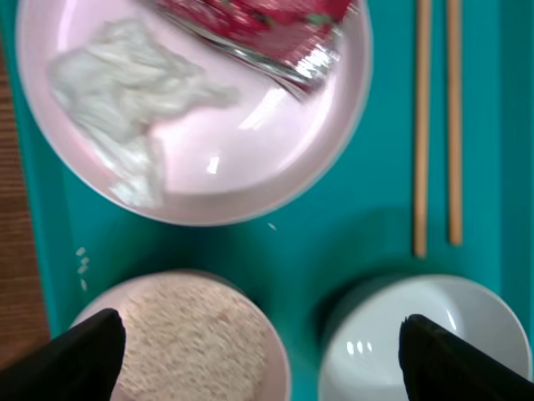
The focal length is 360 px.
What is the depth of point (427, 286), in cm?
22.3
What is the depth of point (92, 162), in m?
0.20
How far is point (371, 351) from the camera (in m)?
0.24
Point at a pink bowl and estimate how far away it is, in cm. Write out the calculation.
Position in the image: (248, 152)
Endpoints: (33, 110), (360, 116)
Span in pixels = sqrt((360 - 33)**2 + (116 - 110)**2) = 327 px
Physical span ~ 17.7 cm
Depth = focal length * physical span / span in pixels = 360 * 17.7 / 327 = 19.5 cm
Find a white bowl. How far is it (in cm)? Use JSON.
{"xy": [363, 374], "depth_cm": 23.8}
